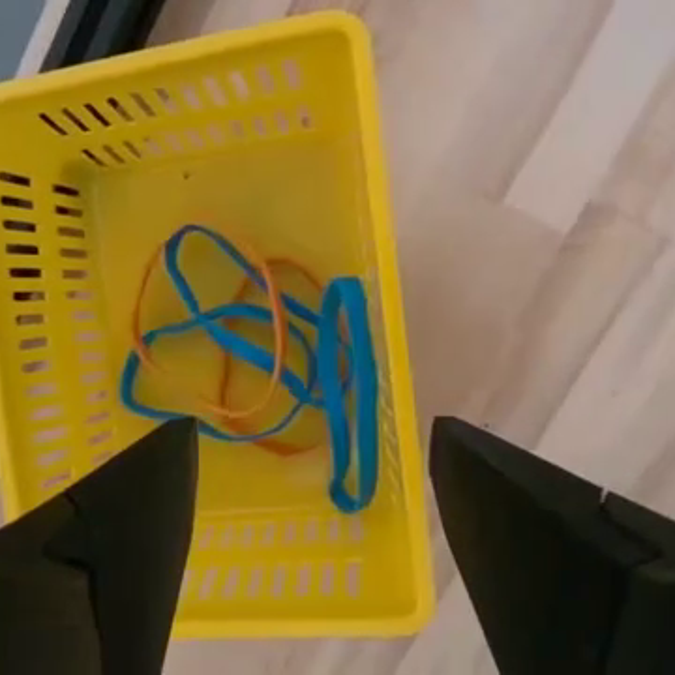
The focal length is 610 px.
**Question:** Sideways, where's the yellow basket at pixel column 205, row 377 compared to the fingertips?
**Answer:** left: 31 mm

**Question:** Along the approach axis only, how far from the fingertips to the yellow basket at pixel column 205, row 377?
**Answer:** about 97 mm

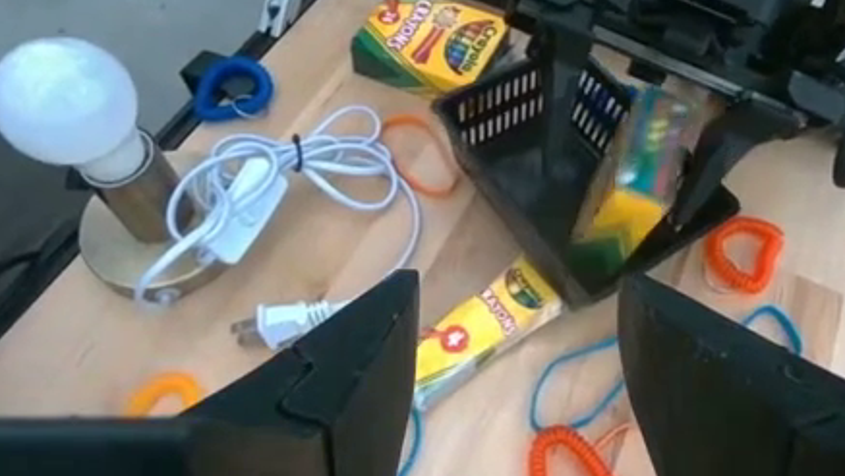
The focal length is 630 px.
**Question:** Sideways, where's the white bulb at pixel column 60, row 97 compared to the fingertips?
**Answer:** left: 188 mm

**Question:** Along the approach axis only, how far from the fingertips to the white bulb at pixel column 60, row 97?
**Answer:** about 169 mm

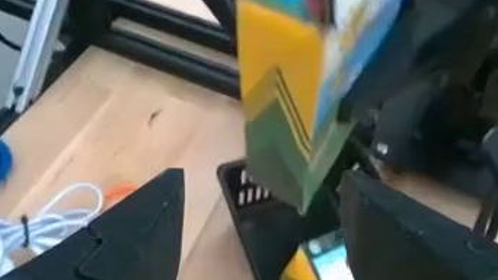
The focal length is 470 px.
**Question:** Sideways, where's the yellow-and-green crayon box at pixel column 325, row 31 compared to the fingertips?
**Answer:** right: 14 mm

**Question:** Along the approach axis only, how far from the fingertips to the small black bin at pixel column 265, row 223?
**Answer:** about 219 mm

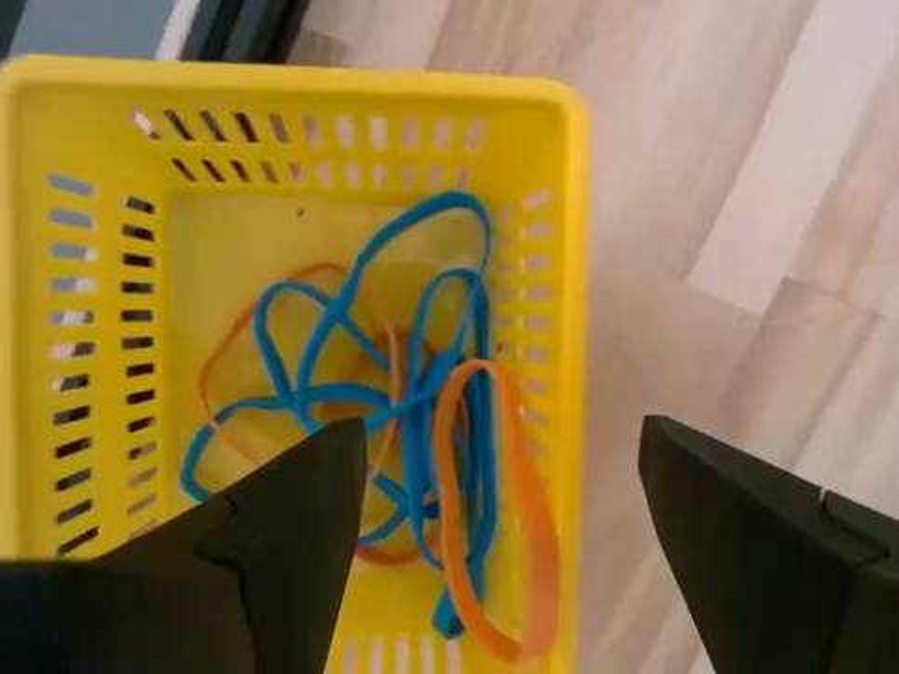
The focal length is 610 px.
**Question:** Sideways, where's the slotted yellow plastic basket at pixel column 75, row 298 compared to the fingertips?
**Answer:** left: 90 mm

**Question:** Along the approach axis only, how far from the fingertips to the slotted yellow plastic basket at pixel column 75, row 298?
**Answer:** about 26 mm

